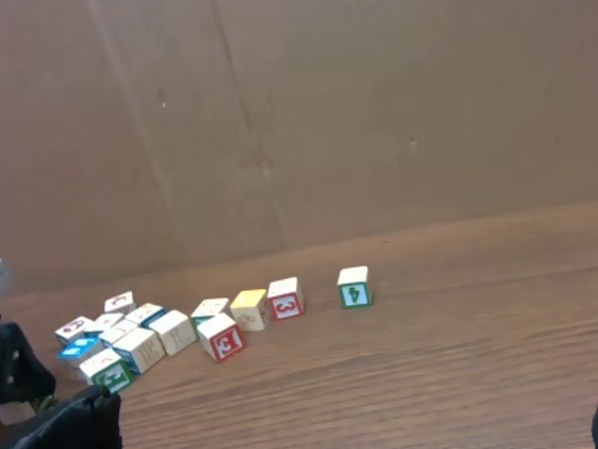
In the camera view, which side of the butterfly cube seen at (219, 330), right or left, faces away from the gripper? left
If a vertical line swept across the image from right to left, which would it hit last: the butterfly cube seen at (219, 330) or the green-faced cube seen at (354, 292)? the butterfly cube
